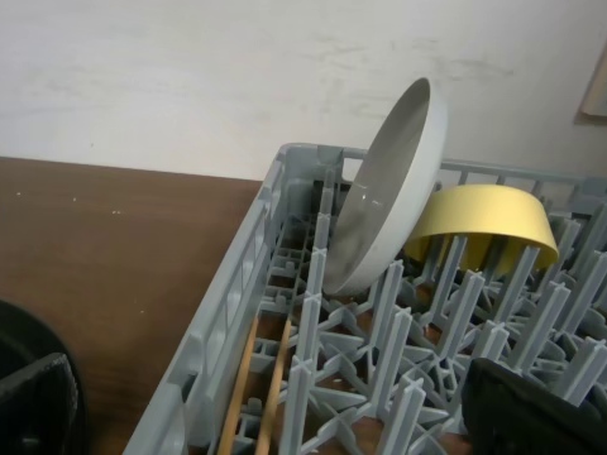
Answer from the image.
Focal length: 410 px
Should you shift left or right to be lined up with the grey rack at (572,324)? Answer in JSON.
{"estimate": "right"}
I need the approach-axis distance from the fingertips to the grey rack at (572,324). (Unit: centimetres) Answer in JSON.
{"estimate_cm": 21.2}
